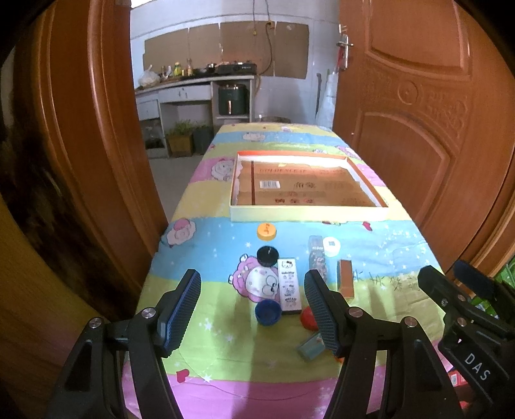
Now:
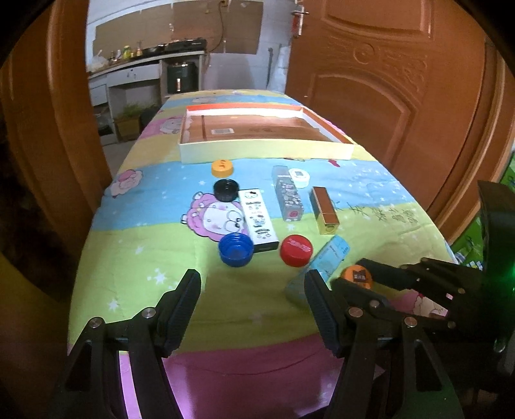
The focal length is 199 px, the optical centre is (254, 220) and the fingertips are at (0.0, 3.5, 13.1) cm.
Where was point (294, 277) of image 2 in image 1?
[308, 339]
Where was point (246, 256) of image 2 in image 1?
[274, 318]
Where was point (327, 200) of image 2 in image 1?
[349, 275]
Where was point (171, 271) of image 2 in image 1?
[216, 322]
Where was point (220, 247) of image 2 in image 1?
[256, 308]
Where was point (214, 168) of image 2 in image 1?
[259, 232]
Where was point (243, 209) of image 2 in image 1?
[279, 277]
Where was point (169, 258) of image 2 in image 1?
[216, 312]
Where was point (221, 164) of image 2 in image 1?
[266, 229]
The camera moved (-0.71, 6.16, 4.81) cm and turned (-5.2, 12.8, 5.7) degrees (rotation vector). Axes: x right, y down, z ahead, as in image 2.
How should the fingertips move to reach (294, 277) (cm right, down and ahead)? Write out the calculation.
Match in image 1: (308, 339)
Lens distortion: too large to triangulate
Depth by eye: about 16.2 cm
Right of the camera: about 3.5 cm
Down from the camera: about 4.9 cm
Offset = (right, down, depth) - fingertips = (3.5, 4.9, 16.2) - (0.0, 3.5, 13.1) = (3.5, 1.4, 3.1) cm
Between the fingers? no
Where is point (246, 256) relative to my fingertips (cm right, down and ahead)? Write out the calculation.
Match in image 1: (274, 318)
Lens distortion: too large to triangulate
Depth by eye: about 16.2 cm
Right of the camera = (x - centre x) * depth / focal length = (246 - 254) * 16.2 / 199 = -0.7 cm
Down from the camera = (y - centre y) * depth / focal length = (256 - 220) * 16.2 / 199 = 2.9 cm
Offset = (right, down, depth) - fingertips = (-0.7, 2.9, 16.2) - (0.0, 3.5, 13.1) = (-0.7, -0.6, 3.1) cm
Between the fingers? no
